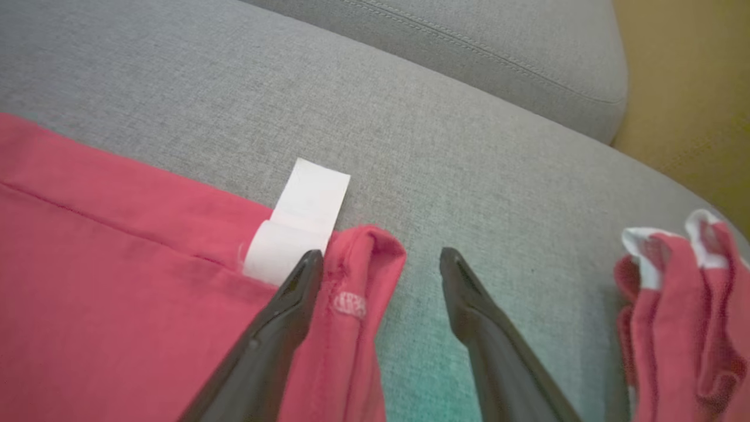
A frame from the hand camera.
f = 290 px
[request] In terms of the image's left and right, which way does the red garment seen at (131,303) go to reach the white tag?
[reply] right
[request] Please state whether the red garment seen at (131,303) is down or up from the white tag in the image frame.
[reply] down
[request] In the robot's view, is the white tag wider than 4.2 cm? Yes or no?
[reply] No
